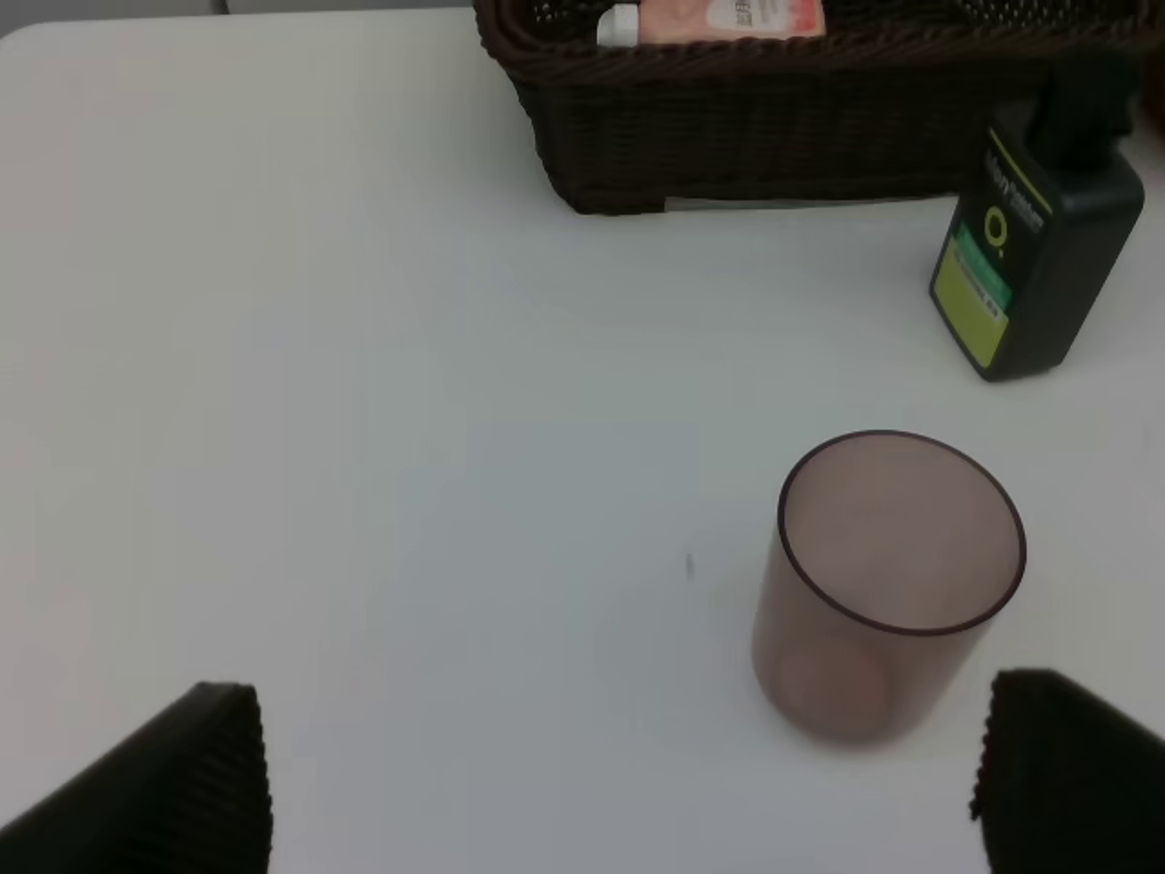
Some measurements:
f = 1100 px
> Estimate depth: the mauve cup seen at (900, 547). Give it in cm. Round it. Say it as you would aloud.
Thirty-six centimetres.
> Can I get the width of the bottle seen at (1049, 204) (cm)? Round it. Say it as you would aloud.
Six centimetres.
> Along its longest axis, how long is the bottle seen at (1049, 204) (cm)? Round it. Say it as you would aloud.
Fourteen centimetres.
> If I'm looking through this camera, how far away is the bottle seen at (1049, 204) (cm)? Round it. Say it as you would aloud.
Forty centimetres.
